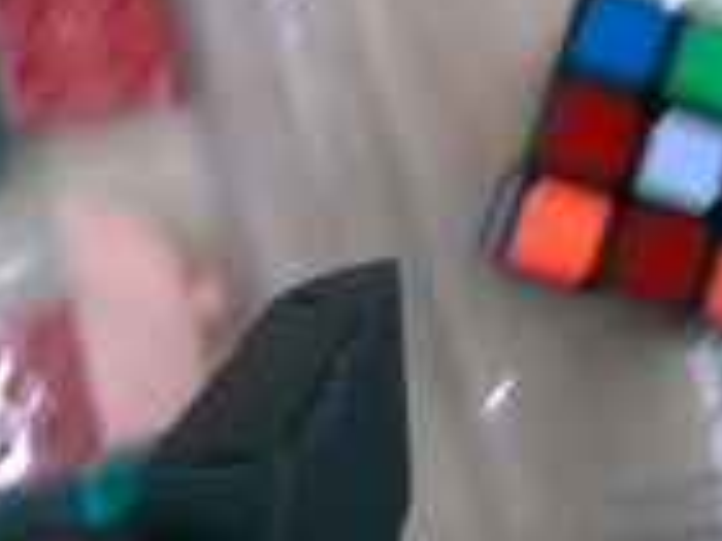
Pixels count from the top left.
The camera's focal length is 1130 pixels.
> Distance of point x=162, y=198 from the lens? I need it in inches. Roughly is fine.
10 in.
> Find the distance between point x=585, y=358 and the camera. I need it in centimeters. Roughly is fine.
25 cm.
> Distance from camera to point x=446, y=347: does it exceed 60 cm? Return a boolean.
False
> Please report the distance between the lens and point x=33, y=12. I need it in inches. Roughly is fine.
9 in.
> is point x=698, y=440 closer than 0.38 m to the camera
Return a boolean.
True
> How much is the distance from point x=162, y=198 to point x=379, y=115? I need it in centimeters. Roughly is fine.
5 cm.
